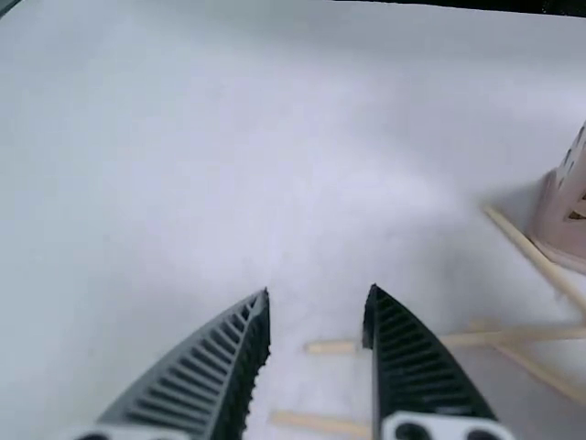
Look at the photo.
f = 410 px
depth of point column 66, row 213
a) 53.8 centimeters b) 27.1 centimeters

b)

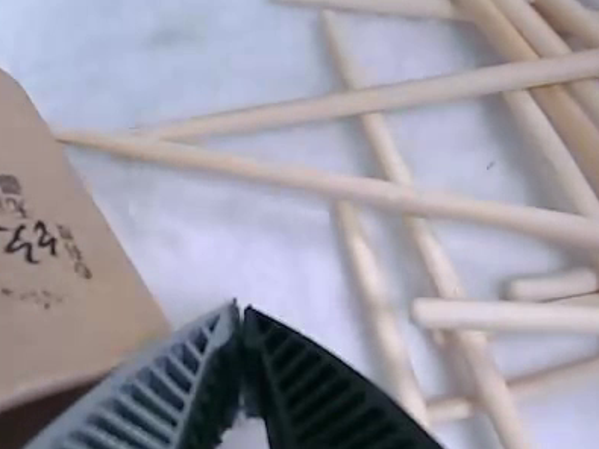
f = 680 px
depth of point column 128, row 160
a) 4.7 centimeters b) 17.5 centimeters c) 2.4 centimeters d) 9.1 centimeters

b)

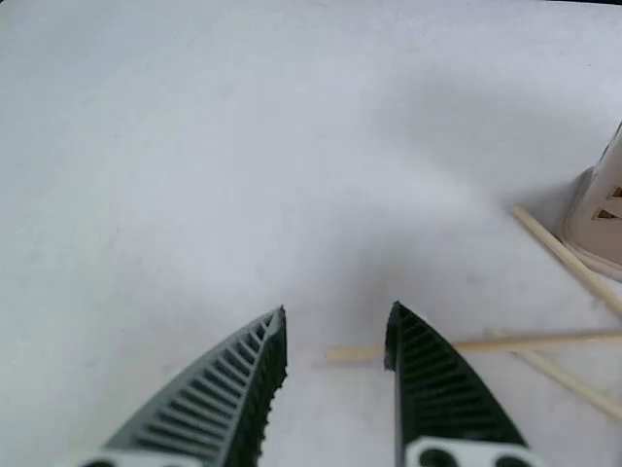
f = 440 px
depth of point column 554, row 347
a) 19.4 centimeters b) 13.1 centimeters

a)

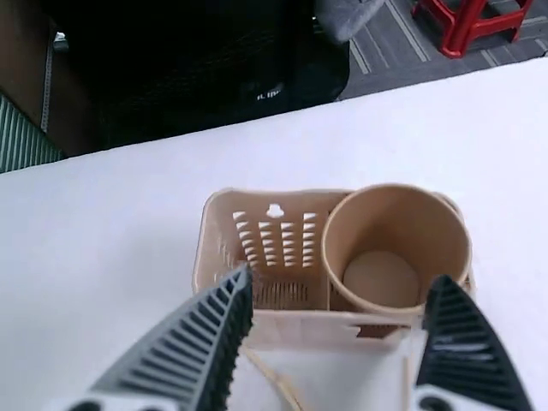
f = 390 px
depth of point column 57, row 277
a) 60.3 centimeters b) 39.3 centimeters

b)

